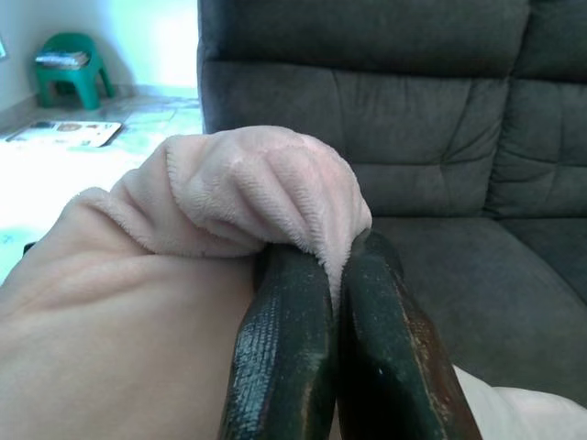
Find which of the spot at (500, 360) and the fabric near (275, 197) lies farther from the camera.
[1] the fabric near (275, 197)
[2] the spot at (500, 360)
[2]
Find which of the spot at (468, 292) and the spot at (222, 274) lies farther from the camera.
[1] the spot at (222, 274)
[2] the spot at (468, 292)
[2]
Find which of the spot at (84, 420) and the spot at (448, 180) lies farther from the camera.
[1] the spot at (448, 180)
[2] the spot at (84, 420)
[1]
